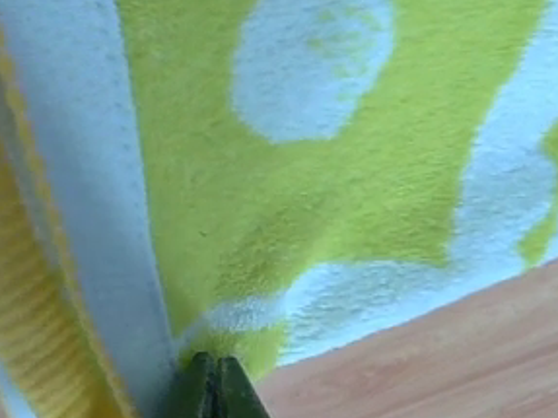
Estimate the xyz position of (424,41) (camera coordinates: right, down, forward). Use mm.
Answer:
(24, -28, 134)

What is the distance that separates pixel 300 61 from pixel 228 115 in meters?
0.01

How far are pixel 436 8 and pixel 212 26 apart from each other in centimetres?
4.1

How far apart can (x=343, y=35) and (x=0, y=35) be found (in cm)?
5.5

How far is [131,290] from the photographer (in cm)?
12.2

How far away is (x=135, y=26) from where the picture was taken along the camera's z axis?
0.10 meters

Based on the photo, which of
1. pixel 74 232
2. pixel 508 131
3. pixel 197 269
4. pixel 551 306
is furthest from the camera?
pixel 551 306

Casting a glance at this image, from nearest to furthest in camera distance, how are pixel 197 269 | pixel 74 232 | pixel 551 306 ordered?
1. pixel 74 232
2. pixel 197 269
3. pixel 551 306

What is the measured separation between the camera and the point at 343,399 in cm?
26.7

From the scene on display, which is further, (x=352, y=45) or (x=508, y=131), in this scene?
(x=508, y=131)

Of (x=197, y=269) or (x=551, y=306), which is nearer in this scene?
(x=197, y=269)

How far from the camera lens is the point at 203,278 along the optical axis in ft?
0.45

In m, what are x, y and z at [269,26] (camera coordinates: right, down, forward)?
(-0.002, -0.027, 0.115)

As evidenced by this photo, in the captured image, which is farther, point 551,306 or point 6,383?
point 551,306

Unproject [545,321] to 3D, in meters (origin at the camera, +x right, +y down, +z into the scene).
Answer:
(0.100, 0.043, 0.291)

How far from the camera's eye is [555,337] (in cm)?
30.9

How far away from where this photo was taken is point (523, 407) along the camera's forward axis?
0.36 metres

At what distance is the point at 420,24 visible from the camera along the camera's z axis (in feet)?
0.43

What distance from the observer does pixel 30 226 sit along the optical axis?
0.11 meters

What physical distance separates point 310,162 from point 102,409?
60 millimetres

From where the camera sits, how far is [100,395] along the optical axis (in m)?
0.14

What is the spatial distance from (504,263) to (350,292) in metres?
0.04

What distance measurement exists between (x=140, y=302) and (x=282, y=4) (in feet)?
0.17
